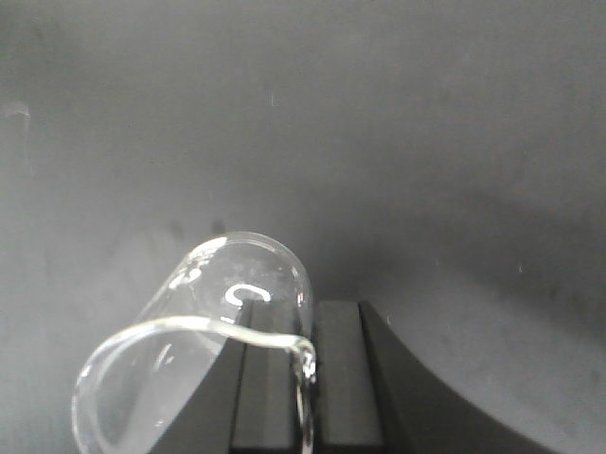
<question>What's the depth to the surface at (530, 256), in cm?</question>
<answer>about 30.2 cm</answer>
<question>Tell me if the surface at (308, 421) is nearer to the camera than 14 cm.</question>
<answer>yes</answer>
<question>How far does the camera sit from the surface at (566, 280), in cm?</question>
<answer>about 29.1 cm</answer>
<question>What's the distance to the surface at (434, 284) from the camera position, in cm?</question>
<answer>about 31.5 cm</answer>
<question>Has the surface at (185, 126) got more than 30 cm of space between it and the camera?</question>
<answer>yes</answer>
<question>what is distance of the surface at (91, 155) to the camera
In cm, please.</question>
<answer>about 45.1 cm</answer>
